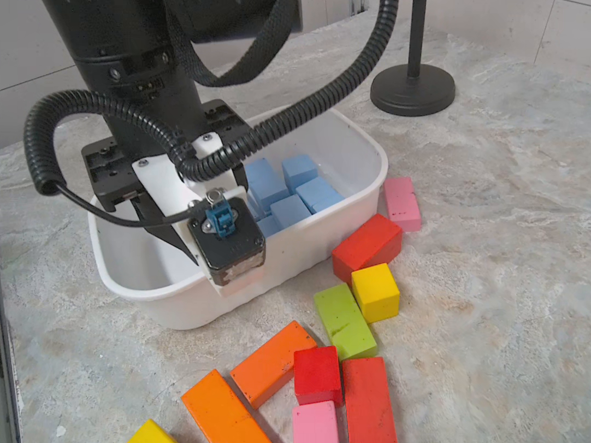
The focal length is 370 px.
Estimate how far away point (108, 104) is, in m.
0.204
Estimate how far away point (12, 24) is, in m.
0.527
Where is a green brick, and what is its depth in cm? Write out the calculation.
Location: (348, 330)
Edges: (328, 289), (360, 357)
Apparent size = sqrt((360 - 328)**2 + (357 - 289)**2) = 75 px
Actual size ~ 5.9 cm
Depth = focal length * actual size / apparent size = 370 * 5.9 / 75 = 29.1 cm
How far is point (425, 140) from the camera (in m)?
0.456
